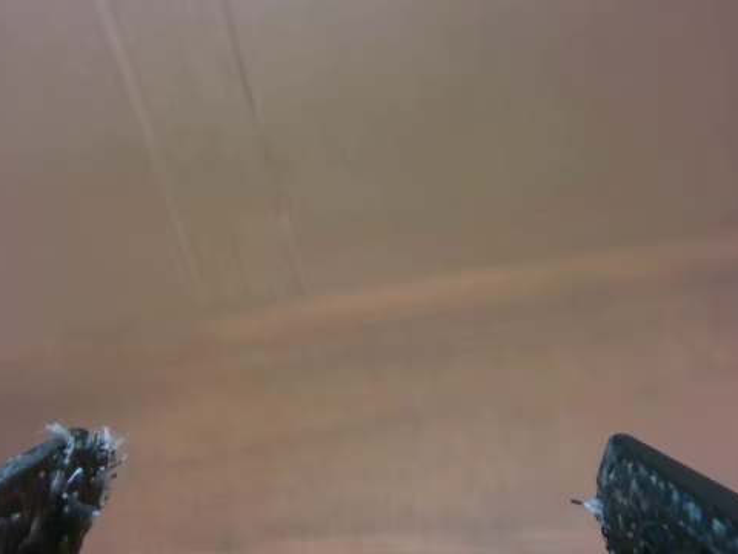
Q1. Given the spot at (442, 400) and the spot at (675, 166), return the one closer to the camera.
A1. The nearer to the camera, of the spot at (442, 400) and the spot at (675, 166), is the spot at (442, 400).

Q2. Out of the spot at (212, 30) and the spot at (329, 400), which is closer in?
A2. Comparing how far the spot at (212, 30) and the spot at (329, 400) are from the camera, the nearer is the spot at (329, 400).

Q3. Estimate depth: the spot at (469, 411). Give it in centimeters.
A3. The spot at (469, 411) appears at a camera distance of 39.5 centimeters.

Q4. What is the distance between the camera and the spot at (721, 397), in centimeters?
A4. Looking through the camera, the spot at (721, 397) is about 35.4 centimeters away.

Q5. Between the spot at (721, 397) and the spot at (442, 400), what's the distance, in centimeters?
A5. The segment joining the spot at (721, 397) and the spot at (442, 400) has a length of 19.9 centimeters.

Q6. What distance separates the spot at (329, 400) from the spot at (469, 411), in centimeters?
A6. Taking depth into account, the spot at (329, 400) and the spot at (469, 411) are 12.5 centimeters apart.

